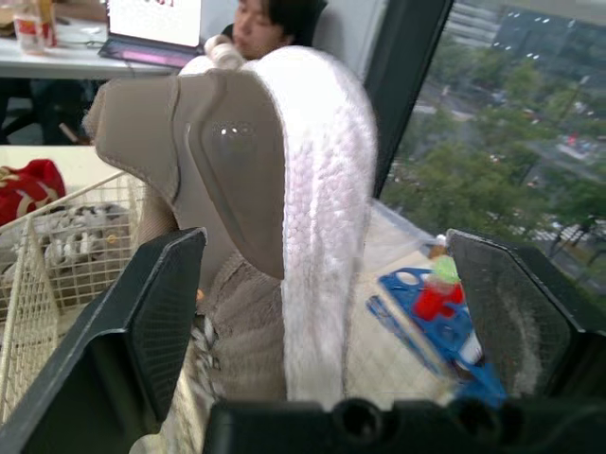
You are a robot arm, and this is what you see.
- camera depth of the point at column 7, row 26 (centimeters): 97
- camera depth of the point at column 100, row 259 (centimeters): 35
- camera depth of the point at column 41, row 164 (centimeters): 47
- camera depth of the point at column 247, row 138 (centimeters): 13
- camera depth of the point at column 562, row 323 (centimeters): 6
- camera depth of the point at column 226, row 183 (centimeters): 13
